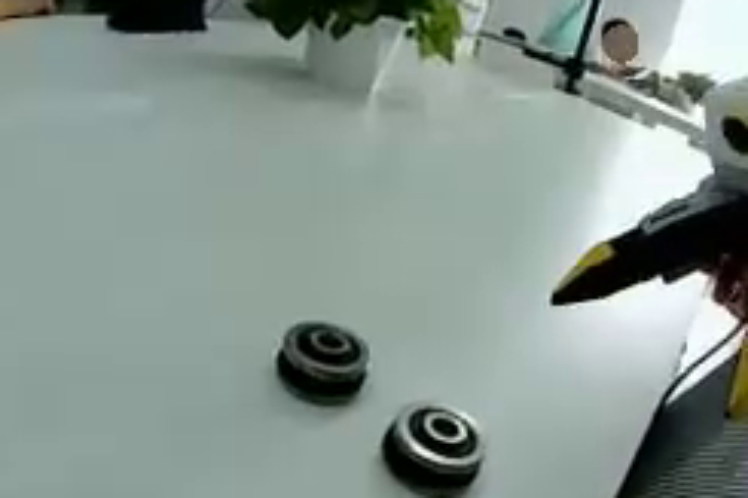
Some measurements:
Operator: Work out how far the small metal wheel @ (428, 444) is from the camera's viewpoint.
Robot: The camera is separated from the small metal wheel @ (428, 444) by 26.6 cm.
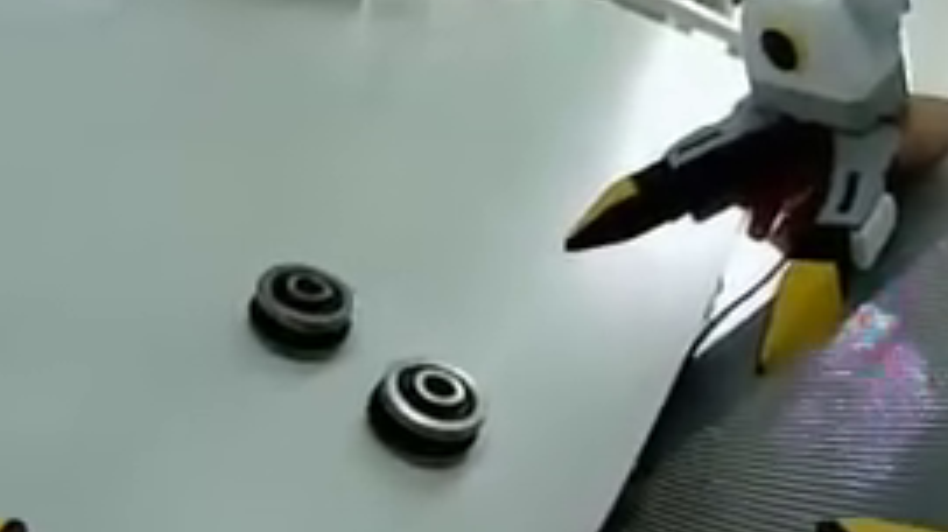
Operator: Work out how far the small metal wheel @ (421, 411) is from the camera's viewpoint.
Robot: The camera is separated from the small metal wheel @ (421, 411) by 26.4 cm.
